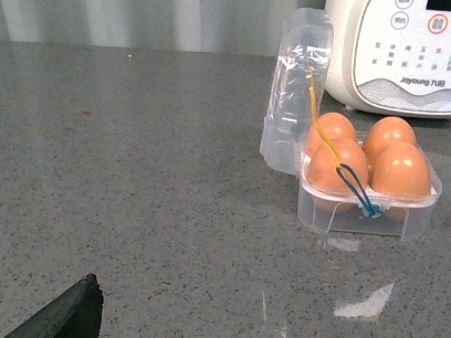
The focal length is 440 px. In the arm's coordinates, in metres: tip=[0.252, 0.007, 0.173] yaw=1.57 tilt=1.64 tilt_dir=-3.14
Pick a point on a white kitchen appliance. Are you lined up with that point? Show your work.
White kitchen appliance: pixel (425, 1)
Where the gripper would land, going straight down: below the picture
Offset right in the picture ~ 0.168 m
Offset up in the picture ~ 0.382 m
Picture right, in the arm's axes = (cos(yaw), sin(yaw)) = (cos(1.57), sin(1.57)) = (0.001, 1.000)
Picture up, in the arm's axes = (-sin(yaw), cos(yaw)) = (-1.000, 0.001)
Move = offset right * picture right + offset up * picture up = 0.168 * (0.001, 1.000) + 0.382 * (-1.000, 0.001) = (-0.382, 0.168) m
Target = tip + move = (0.252, 0.007) + (-0.382, 0.168) = (-0.130, 0.175) m
Length of the move = sqrt((-0.382)**2 + 0.168**2) = 0.417 m
Lined up (within 0.02 m)? 0.417 >= 0.02, so no
